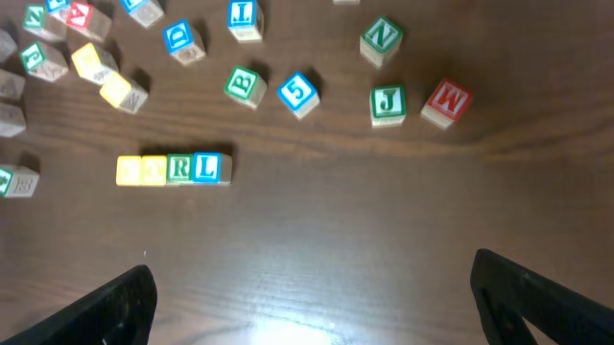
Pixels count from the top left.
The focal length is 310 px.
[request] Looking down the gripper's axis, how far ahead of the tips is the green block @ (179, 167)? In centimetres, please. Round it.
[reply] 22 centimetres.
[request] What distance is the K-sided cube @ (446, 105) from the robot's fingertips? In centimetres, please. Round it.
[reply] 24 centimetres.
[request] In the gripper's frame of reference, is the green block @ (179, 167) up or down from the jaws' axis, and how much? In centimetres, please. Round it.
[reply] Down 6 centimetres.
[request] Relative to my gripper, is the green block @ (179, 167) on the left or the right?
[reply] Left.
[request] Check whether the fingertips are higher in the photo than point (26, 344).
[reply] Yes.
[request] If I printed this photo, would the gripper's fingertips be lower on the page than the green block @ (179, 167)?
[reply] Yes.
